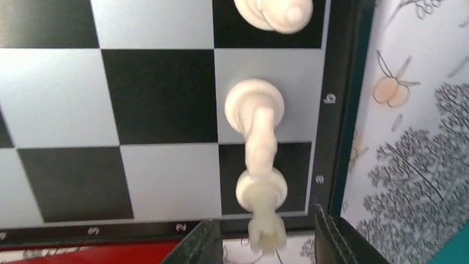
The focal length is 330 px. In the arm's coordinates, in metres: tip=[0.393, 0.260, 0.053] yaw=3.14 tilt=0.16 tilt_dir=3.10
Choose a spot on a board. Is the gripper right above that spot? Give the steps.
Board: pixel (102, 45)
Spot straight below the gripper: (275, 237)
Offset right in the picture: about -0.043 m
Offset up in the picture: about 0.053 m
Picture right, in the arm's axes = (cos(yaw), sin(yaw)) = (cos(3.14), sin(3.14)) = (-1.000, 0.002)
Picture up, in the arm's axes = (-sin(yaw), cos(yaw)) = (-0.002, -1.000)
Move = offset right * picture right + offset up * picture up = -0.043 * (-1.000, 0.002) + 0.053 * (-0.002, -1.000) = (0.043, -0.053) m
Target = tip + move = (0.393, 0.260) + (0.043, -0.053) = (0.436, 0.207) m
Distance to move = sqrt(0.043^2 + (-0.053)^2) = 0.068 m
Lined up (within 0.02 m)? 0.068 >= 0.02, so no
